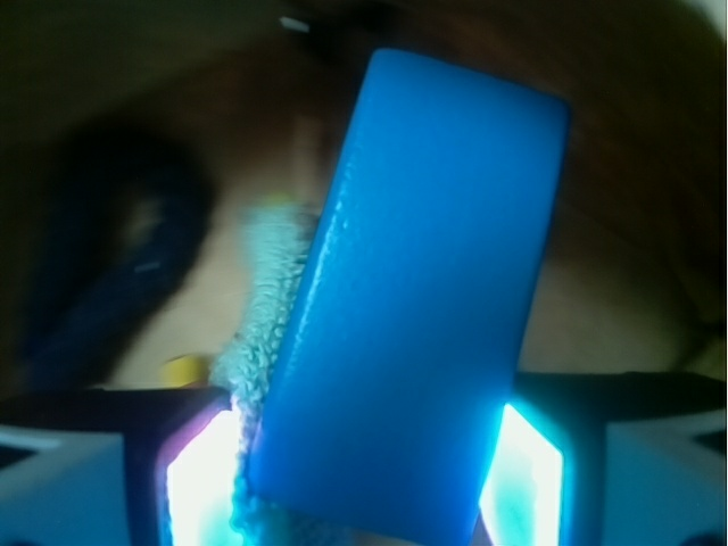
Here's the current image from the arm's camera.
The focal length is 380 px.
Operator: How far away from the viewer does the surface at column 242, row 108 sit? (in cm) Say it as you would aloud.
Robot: Fourteen centimetres
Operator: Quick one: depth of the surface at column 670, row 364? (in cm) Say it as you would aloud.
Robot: Eleven centimetres
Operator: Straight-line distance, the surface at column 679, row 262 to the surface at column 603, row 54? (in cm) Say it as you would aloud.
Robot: Eight centimetres
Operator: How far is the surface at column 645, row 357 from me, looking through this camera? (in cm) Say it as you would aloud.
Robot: Twelve centimetres
